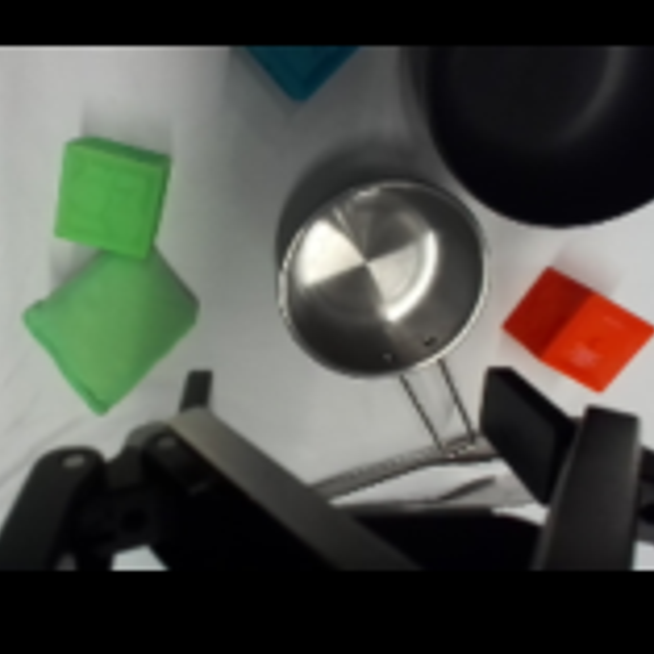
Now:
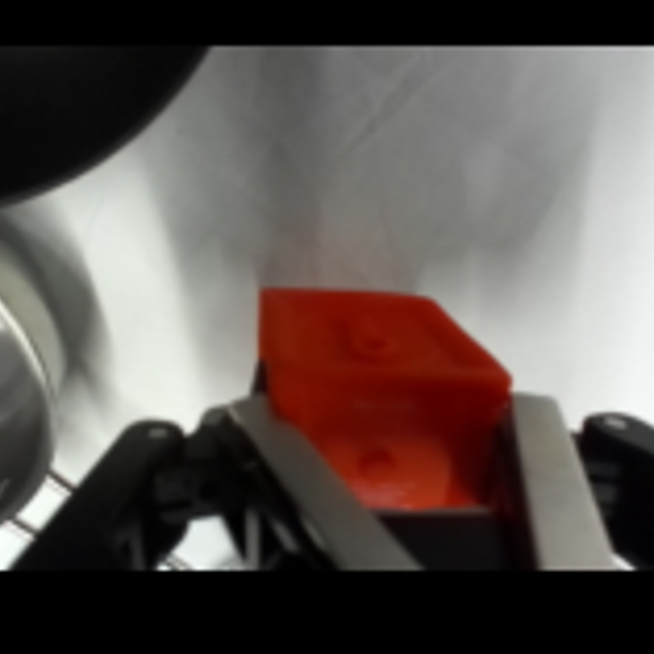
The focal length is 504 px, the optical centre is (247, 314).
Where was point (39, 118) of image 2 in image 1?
[526, 191]
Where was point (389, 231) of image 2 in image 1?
[607, 282]
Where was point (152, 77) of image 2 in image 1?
[598, 197]
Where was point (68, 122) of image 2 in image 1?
[545, 199]
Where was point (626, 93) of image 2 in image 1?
out of view
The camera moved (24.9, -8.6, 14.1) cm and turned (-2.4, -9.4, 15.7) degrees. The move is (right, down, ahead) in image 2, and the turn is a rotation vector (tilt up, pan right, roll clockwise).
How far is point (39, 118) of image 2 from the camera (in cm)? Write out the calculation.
In image 1: (526, 191)
Lens distortion: small
Without the rotation = (526, 191) rotated by (2.4, 9.4, -15.7) degrees = (596, 61)
Disparity in x = 596 - 39 = 557 px
Pixels from centre = 596 - 247 = 349 px
Depth = (focal length * move right - pixels from centre * move ahead) / disparity = (504 * 24.9 - 349 * 14.1) / 557 = (12549.6 - 4920.9) / 557 = 7628.7 / 557 = 13.7 cm
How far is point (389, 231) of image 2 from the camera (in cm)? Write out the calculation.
In image 1: (607, 282)
Lens distortion: small
Without the rotation = (607, 282) rotated by (2.4, 9.4, -15.7) degrees = (722, 131)
Disparity in x = 722 - 389 = 333 px
Pixels from centre = 722 - 247 = 475 px
Depth = (focal length * move right - pixels from centre * move ahead) / disparity = (504 * 24.9 - 475 * 14.1) / 333 = (12549.6 - 6697.5) / 333 = 5852.1 / 333 = 17.6 cm
